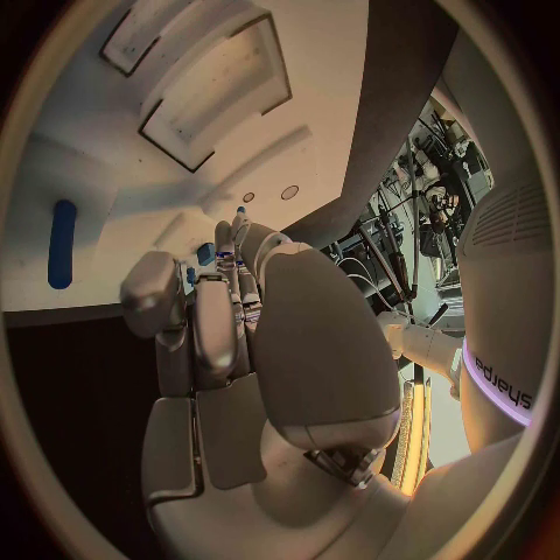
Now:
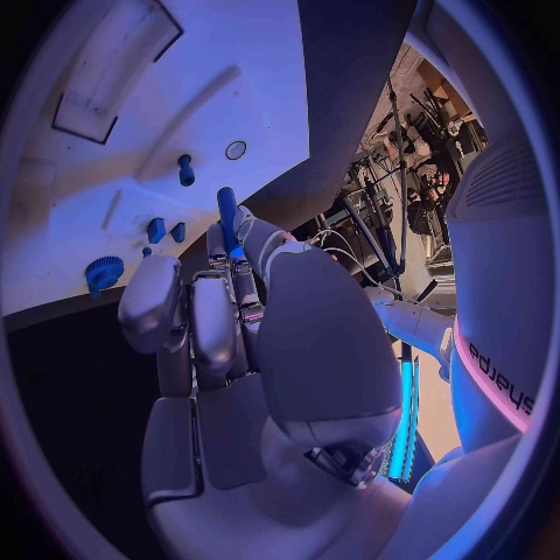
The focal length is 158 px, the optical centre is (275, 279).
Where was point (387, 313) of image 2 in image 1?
[402, 336]
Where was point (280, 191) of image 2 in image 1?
[310, 223]
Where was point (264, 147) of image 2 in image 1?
[309, 189]
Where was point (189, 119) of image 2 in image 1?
[264, 164]
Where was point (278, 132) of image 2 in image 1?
[322, 178]
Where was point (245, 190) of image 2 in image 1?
[284, 223]
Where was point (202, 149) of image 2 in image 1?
[265, 190]
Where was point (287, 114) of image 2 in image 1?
[333, 165]
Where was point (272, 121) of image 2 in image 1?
[321, 170]
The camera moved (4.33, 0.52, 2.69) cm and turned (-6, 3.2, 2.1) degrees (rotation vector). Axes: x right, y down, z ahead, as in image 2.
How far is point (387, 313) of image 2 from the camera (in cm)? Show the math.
In image 1: (402, 336)
Lens distortion: too large to triangulate
Depth ≈ 37.7 cm
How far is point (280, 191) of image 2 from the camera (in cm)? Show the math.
In image 1: (310, 223)
Lens distortion: too large to triangulate
Depth ≈ 29.2 cm
